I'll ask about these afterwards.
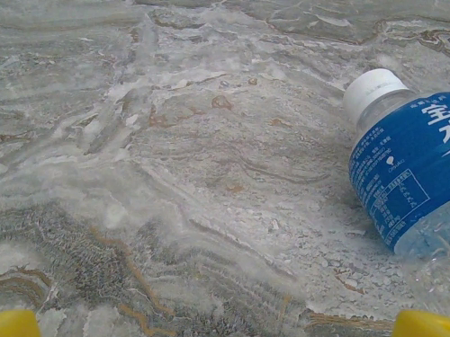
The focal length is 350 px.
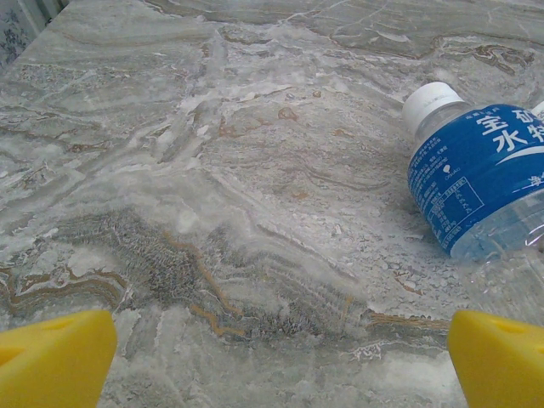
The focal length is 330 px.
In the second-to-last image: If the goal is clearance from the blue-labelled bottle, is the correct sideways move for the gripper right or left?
left
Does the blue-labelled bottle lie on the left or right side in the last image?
right
